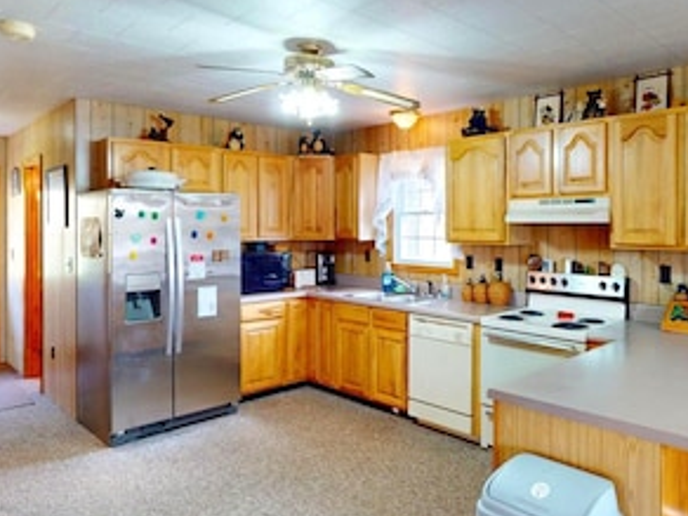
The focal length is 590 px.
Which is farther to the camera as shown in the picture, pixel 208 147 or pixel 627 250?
pixel 208 147

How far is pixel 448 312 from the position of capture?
4.08 m

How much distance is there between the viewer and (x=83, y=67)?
390cm

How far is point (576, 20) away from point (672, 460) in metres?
2.03

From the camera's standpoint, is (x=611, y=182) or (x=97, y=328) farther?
(x=97, y=328)

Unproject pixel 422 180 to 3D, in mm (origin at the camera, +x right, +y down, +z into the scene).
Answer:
(727, -665, 5048)

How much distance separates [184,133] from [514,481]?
14.2ft

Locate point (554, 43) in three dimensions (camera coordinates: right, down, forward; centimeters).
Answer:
(112, -112, 297)

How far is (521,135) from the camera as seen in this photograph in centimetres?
378

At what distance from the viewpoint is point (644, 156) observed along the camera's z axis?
3.09 m

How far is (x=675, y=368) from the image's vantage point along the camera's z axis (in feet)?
7.28

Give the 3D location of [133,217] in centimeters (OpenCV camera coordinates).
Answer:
(-136, -26, 431)

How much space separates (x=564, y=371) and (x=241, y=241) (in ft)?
11.2

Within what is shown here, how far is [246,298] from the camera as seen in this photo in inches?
199

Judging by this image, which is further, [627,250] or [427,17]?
[627,250]

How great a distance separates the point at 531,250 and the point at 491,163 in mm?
704

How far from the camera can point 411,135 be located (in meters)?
5.10

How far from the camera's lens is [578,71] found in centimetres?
343

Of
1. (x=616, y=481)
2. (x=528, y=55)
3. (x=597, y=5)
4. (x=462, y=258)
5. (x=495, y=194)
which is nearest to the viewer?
(x=616, y=481)

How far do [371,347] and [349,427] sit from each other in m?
0.67

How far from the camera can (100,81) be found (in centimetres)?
424

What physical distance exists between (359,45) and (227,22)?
671mm

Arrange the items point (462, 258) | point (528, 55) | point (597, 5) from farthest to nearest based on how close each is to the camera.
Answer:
point (462, 258) → point (528, 55) → point (597, 5)
